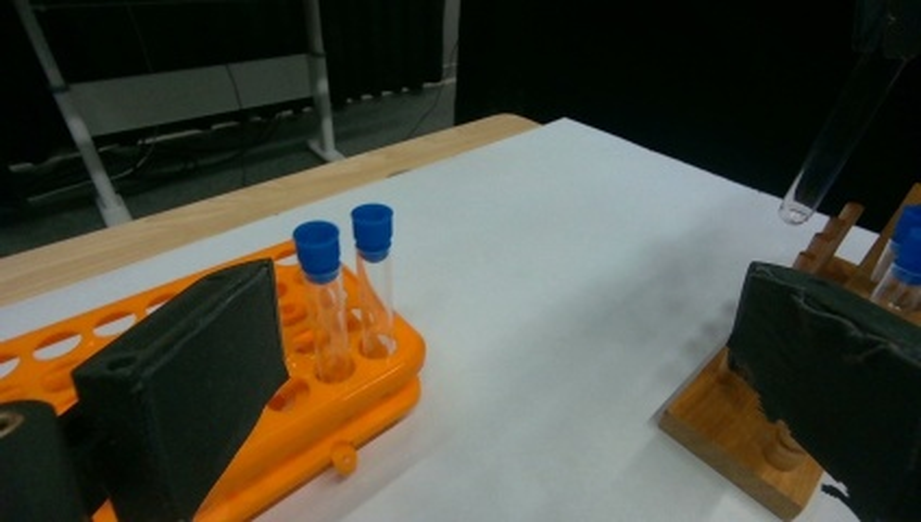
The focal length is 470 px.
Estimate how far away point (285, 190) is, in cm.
47.0
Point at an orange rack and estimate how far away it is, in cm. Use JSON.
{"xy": [320, 418], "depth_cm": 19.5}
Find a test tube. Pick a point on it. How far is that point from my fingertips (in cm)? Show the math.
Where the fingertips would meet: pixel (500, 293), depth ~ 11.4 cm
Test tube: pixel (318, 233), depth ~ 16.8 cm
Forward = object depth - fingertip depth = 16.8 - 11.4 = 5.4 cm
Right of the fingertips ~ -6.0 cm
Down from the fingertips ~ -1.7 cm
Straight-line distance = sqrt(forward**2 + right**2 + down**2) = sqrt(5.4**2 + (-6.0)**2 + (-1.7)**2) = 8.2 cm
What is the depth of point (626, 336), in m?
0.306
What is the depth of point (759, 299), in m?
0.079
